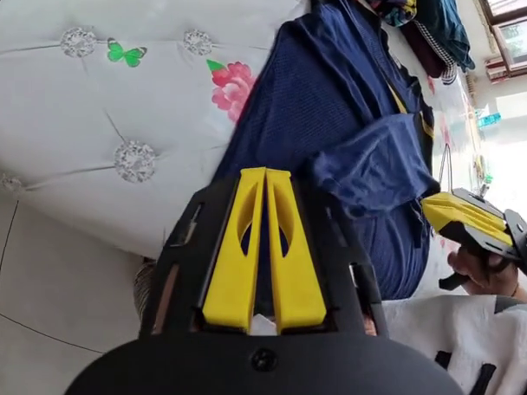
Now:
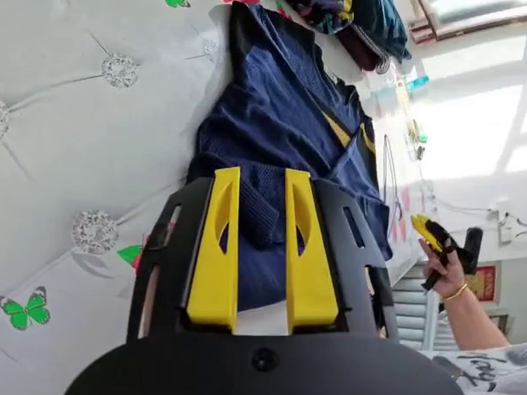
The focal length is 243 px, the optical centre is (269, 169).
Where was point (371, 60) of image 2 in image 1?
[437, 66]
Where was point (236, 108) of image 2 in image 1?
[310, 25]
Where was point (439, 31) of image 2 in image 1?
[511, 67]
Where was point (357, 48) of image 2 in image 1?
[423, 51]
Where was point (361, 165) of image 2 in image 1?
[415, 139]
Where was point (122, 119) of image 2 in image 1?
[233, 0]
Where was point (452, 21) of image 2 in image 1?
[525, 59]
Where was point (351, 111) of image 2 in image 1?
[411, 95]
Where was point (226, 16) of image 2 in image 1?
out of view
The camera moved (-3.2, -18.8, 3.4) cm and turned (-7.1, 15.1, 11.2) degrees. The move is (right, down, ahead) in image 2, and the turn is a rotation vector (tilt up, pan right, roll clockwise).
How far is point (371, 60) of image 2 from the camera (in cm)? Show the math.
Match in image 1: (437, 66)
Lens distortion: too large to triangulate
Depth: about 75.6 cm
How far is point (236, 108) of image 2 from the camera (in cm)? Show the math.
Match in image 1: (310, 25)
Lens distortion: too large to triangulate
Depth: about 26.9 cm
